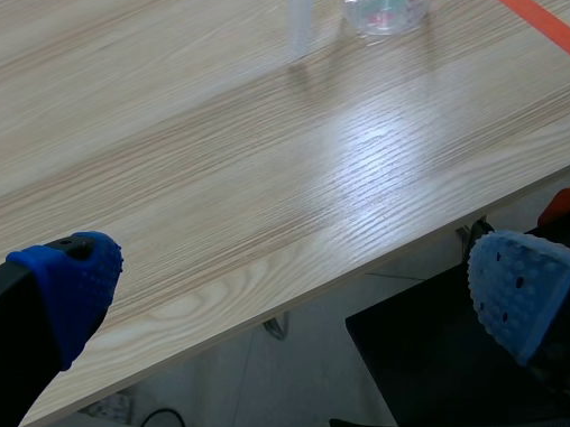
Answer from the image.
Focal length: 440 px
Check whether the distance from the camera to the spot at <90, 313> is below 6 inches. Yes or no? Yes.
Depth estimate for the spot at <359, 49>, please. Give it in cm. 39.2
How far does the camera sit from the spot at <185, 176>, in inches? 13.9
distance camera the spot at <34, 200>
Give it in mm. 366
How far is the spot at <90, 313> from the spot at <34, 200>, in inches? 12.6
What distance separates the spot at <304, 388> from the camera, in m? 0.941
